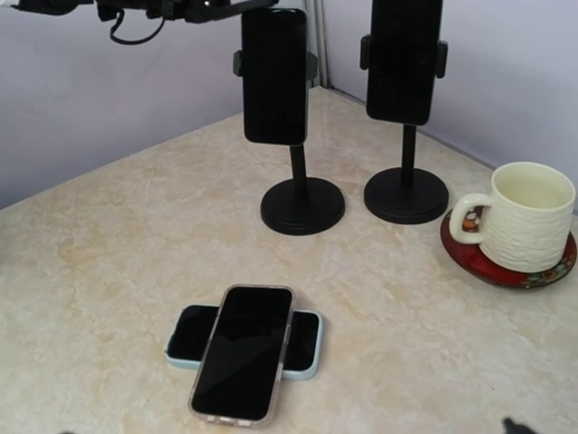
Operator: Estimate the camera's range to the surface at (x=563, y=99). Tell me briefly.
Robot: Looking through the camera, the surface at (x=563, y=99) is about 528 millimetres away.
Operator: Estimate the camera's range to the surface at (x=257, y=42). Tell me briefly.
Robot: Looking through the camera, the surface at (x=257, y=42) is about 456 millimetres away.
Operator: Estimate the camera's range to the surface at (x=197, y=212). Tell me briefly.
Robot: Looking through the camera, the surface at (x=197, y=212) is about 634 millimetres away.
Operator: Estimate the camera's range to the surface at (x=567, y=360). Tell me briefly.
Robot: Looking through the camera, the surface at (x=567, y=360) is about 385 millimetres away.
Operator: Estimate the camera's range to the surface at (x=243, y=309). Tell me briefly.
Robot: Looking through the camera, the surface at (x=243, y=309) is about 453 millimetres away.
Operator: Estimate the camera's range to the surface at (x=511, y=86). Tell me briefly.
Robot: Looking through the camera, the surface at (x=511, y=86) is about 589 millimetres away.
